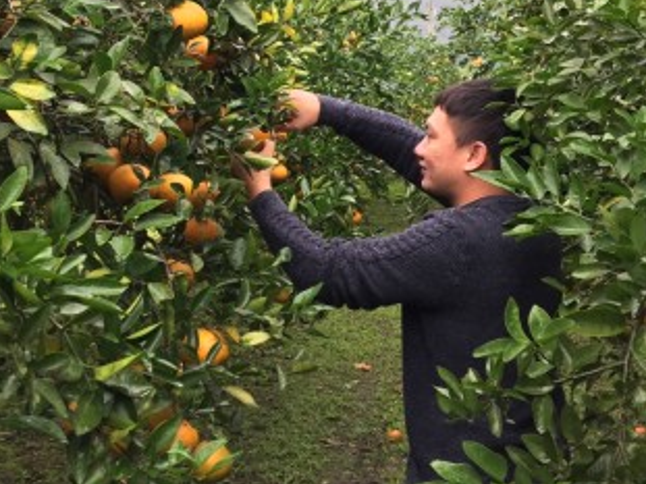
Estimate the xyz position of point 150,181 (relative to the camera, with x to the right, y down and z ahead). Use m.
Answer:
(-0.36, -0.13, 2.01)

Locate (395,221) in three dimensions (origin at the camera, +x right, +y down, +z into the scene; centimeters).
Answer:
(59, -17, 793)

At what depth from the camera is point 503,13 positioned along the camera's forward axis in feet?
17.7

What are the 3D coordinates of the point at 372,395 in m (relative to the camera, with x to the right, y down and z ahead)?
(0.25, 0.79, 5.09)

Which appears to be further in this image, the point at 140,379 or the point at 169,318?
the point at 169,318

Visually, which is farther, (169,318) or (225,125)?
(225,125)

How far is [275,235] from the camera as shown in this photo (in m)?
2.12

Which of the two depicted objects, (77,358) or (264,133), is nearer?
(77,358)

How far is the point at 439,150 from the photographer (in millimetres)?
2191

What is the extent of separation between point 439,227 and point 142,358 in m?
0.74

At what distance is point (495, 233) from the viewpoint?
2041mm

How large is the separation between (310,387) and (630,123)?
140 inches

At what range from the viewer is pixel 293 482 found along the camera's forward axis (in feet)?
13.5

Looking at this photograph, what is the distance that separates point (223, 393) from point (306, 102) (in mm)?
780

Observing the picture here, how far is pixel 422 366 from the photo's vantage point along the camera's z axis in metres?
2.16

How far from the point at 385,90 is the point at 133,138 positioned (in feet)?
14.7

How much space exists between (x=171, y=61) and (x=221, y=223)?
1.49 ft

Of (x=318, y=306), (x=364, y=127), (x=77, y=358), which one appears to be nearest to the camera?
(x=77, y=358)

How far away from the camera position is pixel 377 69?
6008 mm

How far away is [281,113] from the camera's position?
241 centimetres

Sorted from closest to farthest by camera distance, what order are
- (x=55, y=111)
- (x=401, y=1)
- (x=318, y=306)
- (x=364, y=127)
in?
1. (x=55, y=111)
2. (x=318, y=306)
3. (x=364, y=127)
4. (x=401, y=1)

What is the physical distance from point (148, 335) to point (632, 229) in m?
0.89

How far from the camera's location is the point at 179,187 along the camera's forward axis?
2.04 m
